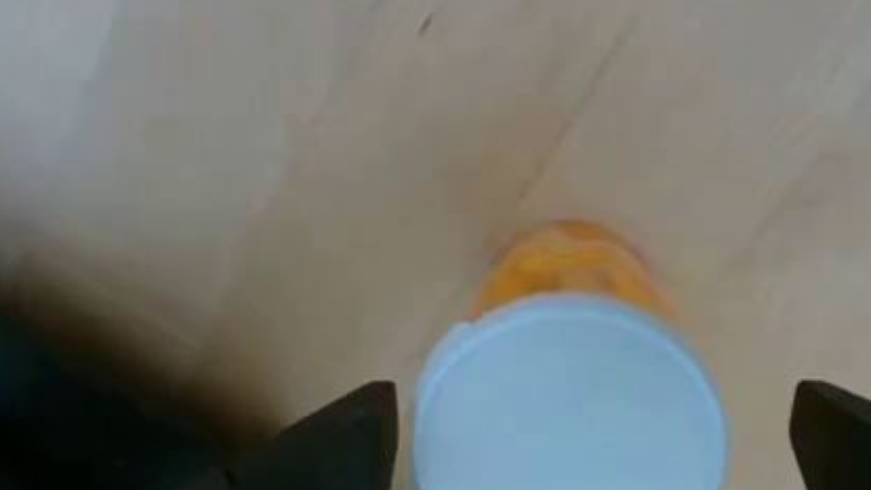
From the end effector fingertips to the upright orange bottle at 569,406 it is 2 cm.
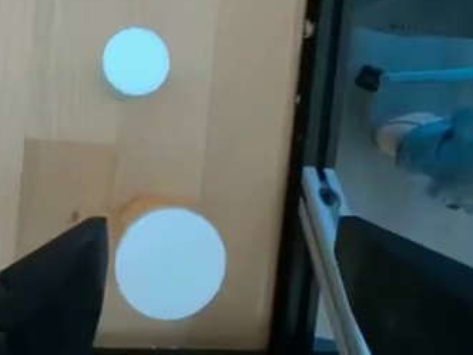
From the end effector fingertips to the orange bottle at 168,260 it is 8 cm.
